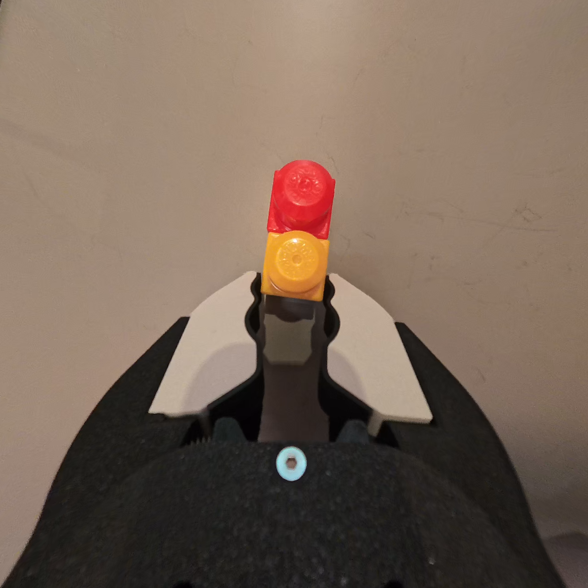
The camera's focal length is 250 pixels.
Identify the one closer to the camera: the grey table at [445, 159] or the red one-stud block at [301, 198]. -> the red one-stud block
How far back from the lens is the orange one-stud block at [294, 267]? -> 10.3 cm
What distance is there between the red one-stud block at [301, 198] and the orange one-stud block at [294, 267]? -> 2.9 cm
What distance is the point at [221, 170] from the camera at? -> 16.1 cm
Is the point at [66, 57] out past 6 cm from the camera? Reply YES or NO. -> YES
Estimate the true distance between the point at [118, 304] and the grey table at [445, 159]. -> 23.5 cm
